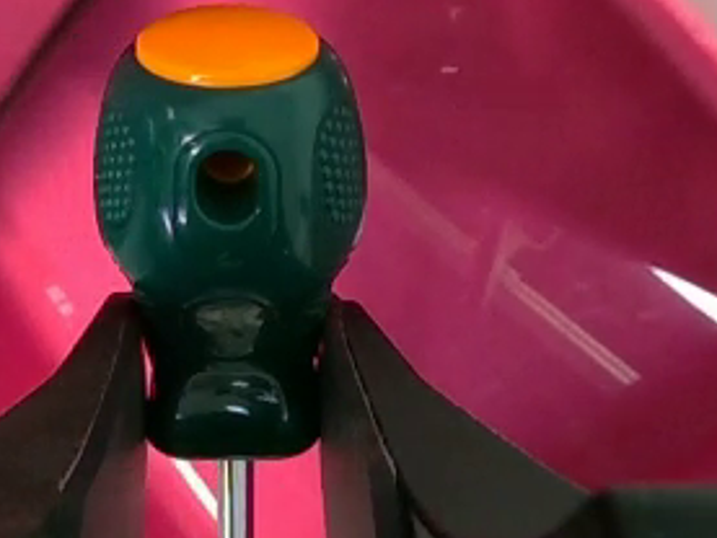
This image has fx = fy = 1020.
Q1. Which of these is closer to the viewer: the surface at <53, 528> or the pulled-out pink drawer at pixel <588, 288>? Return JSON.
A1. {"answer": "surface at <53, 528>"}

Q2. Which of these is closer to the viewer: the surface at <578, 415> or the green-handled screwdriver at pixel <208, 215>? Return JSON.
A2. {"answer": "green-handled screwdriver at pixel <208, 215>"}

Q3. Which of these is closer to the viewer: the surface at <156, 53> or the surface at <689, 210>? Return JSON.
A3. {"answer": "surface at <156, 53>"}

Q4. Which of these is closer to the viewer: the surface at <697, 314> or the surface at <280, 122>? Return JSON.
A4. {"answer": "surface at <280, 122>"}

